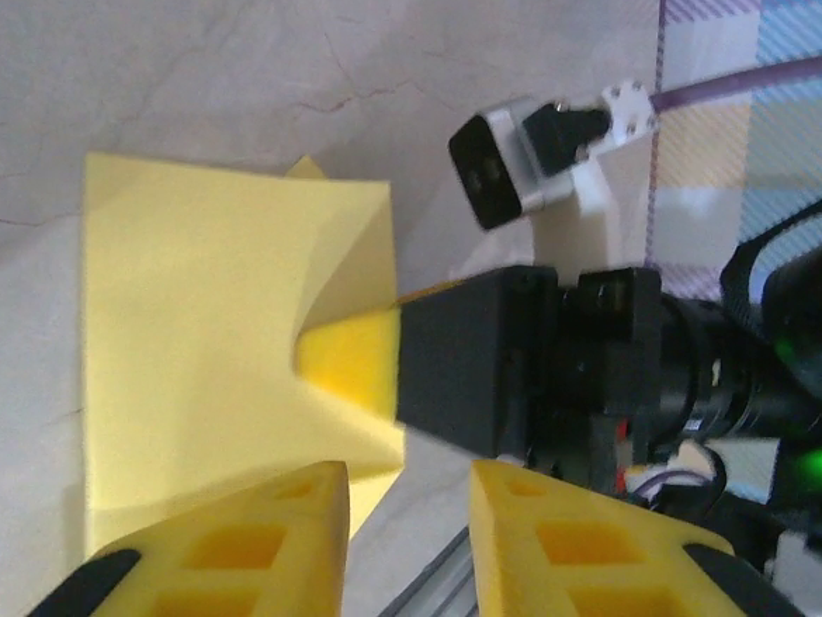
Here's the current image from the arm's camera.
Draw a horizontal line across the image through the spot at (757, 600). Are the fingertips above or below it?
above
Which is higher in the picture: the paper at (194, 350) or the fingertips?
the paper at (194, 350)
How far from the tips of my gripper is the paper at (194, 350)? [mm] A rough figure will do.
95 mm
